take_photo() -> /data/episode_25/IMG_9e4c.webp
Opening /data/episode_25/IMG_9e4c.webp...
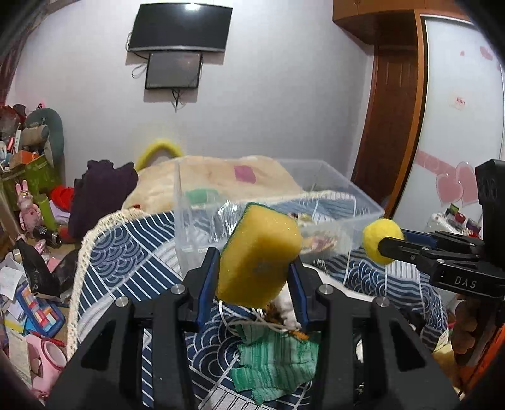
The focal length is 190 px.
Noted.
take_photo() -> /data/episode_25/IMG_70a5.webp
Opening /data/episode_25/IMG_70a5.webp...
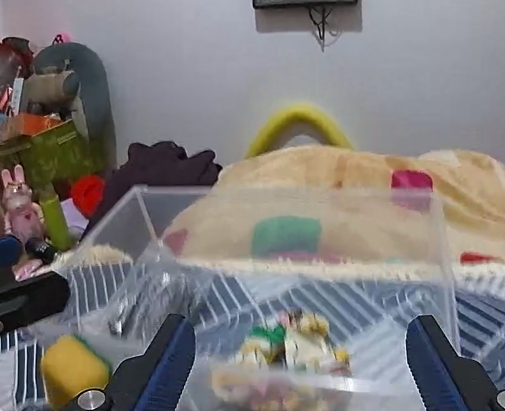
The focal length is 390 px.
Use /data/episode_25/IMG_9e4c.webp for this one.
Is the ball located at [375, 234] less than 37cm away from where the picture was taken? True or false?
true

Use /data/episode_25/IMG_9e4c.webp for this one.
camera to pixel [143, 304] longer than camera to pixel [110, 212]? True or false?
false

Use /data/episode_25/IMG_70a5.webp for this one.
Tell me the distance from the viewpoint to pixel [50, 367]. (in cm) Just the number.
17.3

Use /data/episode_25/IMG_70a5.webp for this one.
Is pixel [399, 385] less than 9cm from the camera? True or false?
false

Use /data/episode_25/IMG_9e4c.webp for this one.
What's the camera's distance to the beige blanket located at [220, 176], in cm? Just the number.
28.6

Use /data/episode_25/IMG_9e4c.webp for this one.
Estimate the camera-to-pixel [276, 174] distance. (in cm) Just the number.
31.8

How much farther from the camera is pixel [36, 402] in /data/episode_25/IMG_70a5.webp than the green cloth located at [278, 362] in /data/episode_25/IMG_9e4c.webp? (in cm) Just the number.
12.8

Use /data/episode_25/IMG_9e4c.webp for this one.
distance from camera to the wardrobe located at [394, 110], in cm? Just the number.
145.8

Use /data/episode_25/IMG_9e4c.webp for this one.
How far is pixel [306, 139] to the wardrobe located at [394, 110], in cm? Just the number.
107.1

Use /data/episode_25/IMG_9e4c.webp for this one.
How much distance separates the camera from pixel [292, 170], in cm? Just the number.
32.5

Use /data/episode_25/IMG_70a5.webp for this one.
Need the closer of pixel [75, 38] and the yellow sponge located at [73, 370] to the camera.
yellow sponge located at [73, 370]

